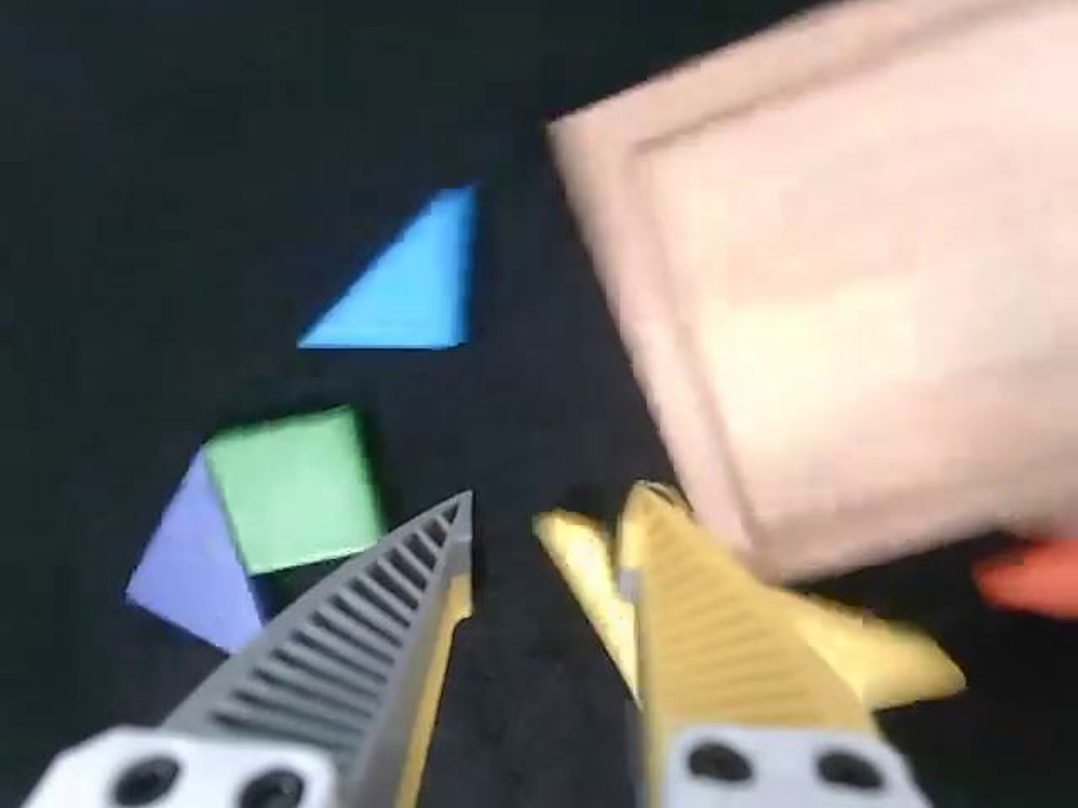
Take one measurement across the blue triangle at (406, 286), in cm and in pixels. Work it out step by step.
True size ≈ 2.6 cm
Opposite edges: (376, 258), (463, 340)
Size in the image = √((463 - 376)² + (340 - 258)²) = 120 px
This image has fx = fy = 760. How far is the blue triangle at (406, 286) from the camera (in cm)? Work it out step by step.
Distance from the camera = focal length × true size / size in the image = 760 × 2.6 / 120 = 16.5 cm
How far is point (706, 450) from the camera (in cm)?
17.8
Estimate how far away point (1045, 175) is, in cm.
15.6
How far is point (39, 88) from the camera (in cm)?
16.1
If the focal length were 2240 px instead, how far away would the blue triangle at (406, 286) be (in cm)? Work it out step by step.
Distance from the camera = focal length × true size / size in the image = 2240 × 2.6 / 120 = 48.5 cm
